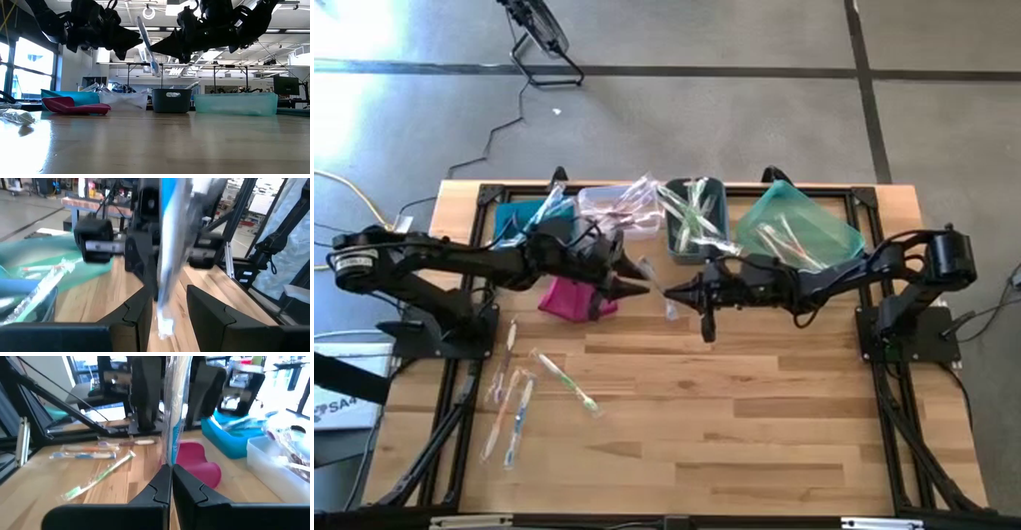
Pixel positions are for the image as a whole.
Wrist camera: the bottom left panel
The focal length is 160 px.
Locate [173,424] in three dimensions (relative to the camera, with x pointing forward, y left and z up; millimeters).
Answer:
(104, -10, 12)

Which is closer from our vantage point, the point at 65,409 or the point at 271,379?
the point at 65,409

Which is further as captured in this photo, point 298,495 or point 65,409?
point 65,409

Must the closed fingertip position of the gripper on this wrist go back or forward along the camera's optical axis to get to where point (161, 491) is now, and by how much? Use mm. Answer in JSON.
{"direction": "back", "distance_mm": 43}

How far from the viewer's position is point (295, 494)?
244 millimetres

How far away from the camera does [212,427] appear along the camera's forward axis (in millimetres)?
439

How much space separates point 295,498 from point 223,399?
0.203 m

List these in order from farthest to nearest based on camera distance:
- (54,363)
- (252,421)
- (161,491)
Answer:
(54,363), (252,421), (161,491)

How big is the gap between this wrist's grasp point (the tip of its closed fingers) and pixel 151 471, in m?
0.269

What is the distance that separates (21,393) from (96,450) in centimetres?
26.3

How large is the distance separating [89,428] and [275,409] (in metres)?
0.571

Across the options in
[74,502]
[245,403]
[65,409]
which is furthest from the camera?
[65,409]

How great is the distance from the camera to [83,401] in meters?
0.766

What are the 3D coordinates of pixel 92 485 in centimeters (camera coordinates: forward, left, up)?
(34.5, 14.4, -9.5)

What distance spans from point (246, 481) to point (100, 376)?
12.78 inches

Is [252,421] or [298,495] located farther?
[252,421]

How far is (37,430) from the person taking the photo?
0.498m

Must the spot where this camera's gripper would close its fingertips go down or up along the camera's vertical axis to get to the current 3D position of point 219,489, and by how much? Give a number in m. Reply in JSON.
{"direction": "down", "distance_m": 0.074}

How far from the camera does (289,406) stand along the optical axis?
8.687ft

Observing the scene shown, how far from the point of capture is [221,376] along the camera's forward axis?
161mm

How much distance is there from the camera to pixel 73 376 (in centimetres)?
311.8

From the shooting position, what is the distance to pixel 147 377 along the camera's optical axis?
0.504 ft

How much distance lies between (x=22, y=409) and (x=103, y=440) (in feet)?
0.825

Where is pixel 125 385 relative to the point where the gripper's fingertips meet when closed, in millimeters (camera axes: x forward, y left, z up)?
(85, 51, 89)

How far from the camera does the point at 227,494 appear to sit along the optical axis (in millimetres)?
294

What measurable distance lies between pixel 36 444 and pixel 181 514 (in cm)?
60.0

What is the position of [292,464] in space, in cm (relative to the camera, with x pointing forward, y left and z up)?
(27.1, -23.5, -3.8)
